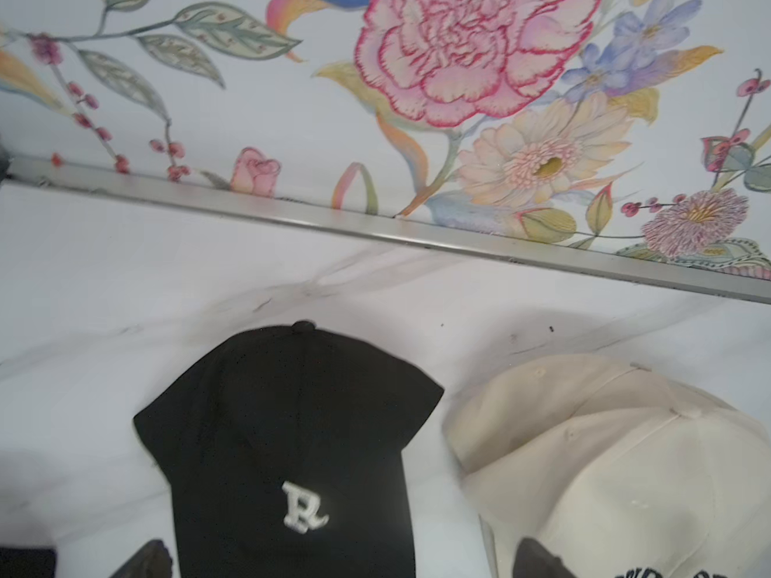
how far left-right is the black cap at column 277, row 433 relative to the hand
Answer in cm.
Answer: Close to 4.1 centimeters to the left.
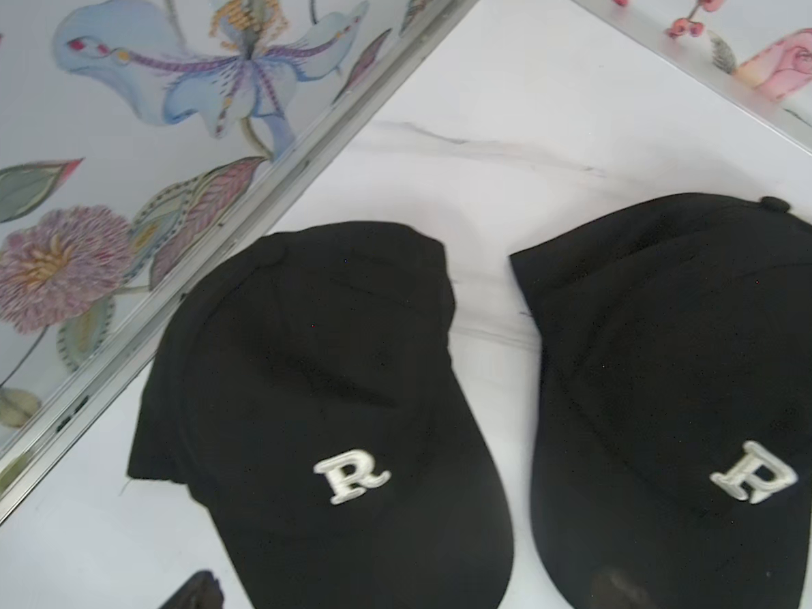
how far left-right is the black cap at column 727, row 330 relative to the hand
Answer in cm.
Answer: Close to 14.9 centimeters to the right.
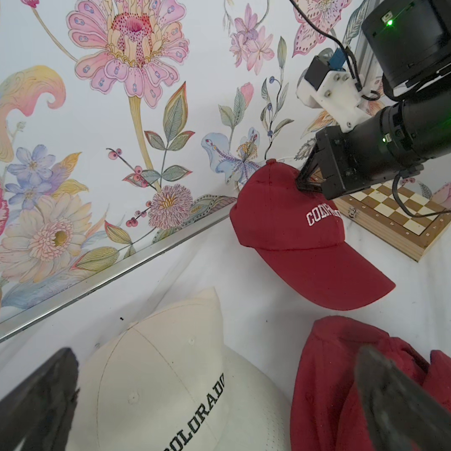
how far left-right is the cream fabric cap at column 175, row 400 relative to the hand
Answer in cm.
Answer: Close to 3.6 centimeters to the left.
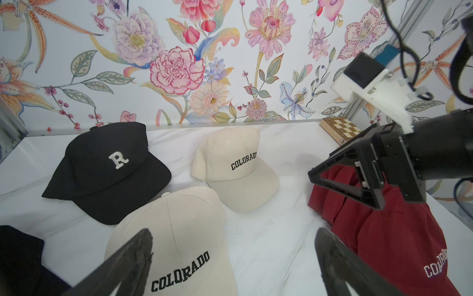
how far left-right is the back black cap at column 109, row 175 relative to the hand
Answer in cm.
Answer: Close to 26.0 centimeters to the left.
